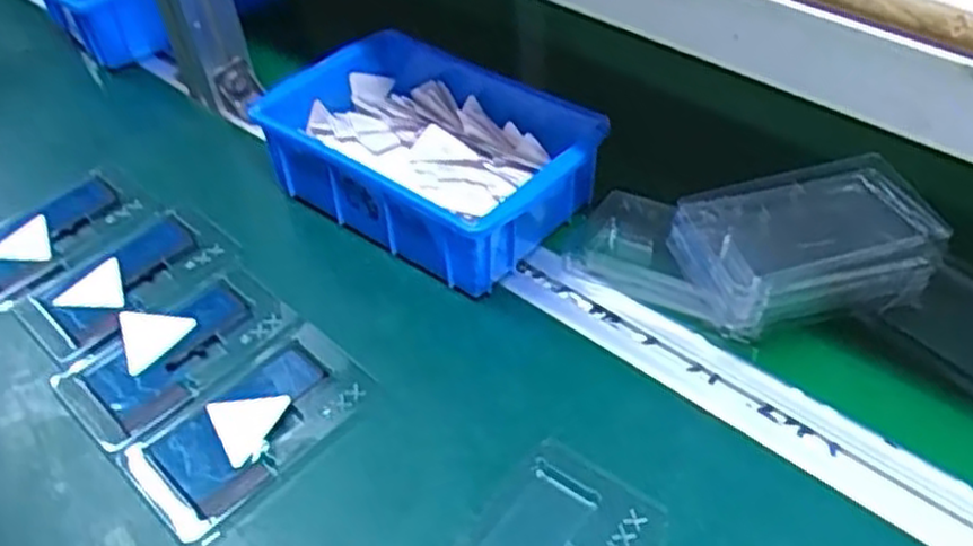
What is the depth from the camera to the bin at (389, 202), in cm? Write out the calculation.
Edges: (263, 95), (568, 218)
Real size across the view ≈ 21.6 cm
Size in pixels = √((568 − 263)² + (218 − 95)²) = 329 px
Focal length ≈ 900 px
Distance from the camera = focal length × real size ÷ size in pixels = 900 × 21.6 ÷ 329 = 59.1 cm
